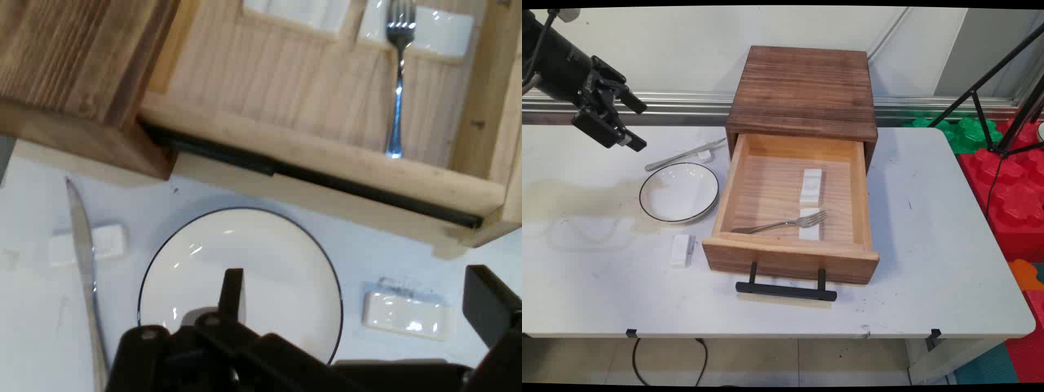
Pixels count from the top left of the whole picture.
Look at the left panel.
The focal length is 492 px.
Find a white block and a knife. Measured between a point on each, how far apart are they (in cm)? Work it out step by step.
White block: pixel (406, 310), depth: about 44.0 cm
Knife: pixel (86, 277), depth: about 48.4 cm
Offset in the image plane: about 30.0 cm
Depth offset = 48.4 - 44.0 = 4.4 cm
Straight-line distance = sqrt(offset in the image plane^2 + depth offset^2) = sqrt(30.0^2 + 4.4^2) = 30.3 cm
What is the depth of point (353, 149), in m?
0.377
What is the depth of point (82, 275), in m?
0.485
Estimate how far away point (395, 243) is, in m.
0.465
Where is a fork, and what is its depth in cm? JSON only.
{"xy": [398, 98], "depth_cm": 47.4}
